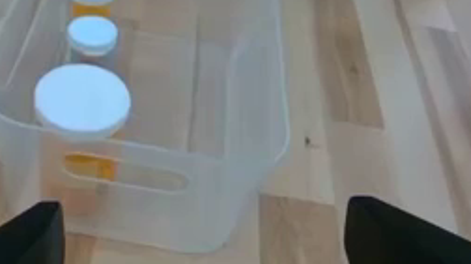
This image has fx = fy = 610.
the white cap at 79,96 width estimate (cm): 4
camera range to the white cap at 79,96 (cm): 28
